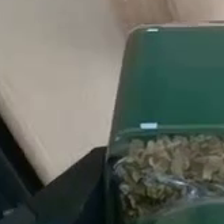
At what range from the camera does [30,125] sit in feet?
0.721

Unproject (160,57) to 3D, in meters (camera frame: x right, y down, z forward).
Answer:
(0.014, -0.015, 0.123)

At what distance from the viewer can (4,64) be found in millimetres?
205

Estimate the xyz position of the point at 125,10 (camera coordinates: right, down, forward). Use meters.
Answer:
(0.006, -0.043, 0.186)

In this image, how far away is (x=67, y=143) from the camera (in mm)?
223

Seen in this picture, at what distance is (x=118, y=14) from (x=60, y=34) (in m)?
0.027

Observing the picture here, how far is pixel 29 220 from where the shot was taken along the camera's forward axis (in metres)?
0.070

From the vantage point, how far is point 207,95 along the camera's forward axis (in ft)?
0.332

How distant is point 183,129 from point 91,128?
5.14 inches

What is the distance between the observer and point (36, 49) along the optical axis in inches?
7.85

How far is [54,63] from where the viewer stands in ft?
0.661

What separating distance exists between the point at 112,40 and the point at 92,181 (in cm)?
11.8

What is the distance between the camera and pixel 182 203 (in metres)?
0.078

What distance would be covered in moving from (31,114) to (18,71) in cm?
2.3

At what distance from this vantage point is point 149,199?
0.272 ft

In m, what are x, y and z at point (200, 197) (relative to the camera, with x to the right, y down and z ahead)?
(0.016, 0.016, 0.080)

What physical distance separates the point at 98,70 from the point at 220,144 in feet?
0.398

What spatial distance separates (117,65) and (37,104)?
0.142 feet
